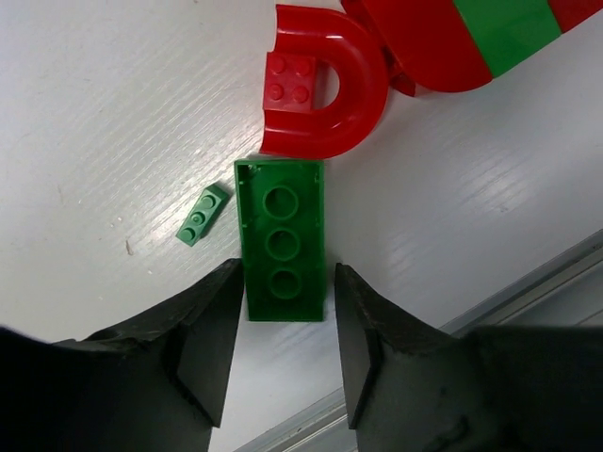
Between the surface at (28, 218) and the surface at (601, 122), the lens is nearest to the surface at (601, 122).
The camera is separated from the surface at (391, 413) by 6.3 cm.
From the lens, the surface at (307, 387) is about 17.1 cm away.
